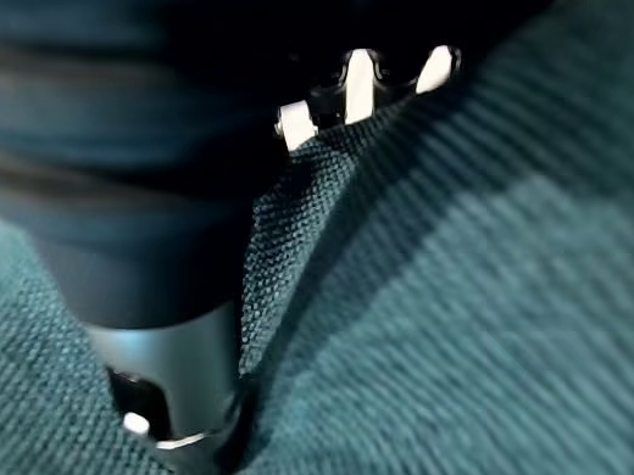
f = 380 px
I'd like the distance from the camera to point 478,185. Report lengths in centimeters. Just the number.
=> 8.7
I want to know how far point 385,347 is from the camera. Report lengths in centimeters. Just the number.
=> 7.8
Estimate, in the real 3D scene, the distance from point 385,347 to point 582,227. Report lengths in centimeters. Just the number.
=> 4.6
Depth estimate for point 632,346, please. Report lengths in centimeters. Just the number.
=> 6.6
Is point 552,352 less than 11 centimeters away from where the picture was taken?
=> yep
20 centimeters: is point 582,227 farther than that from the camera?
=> nope
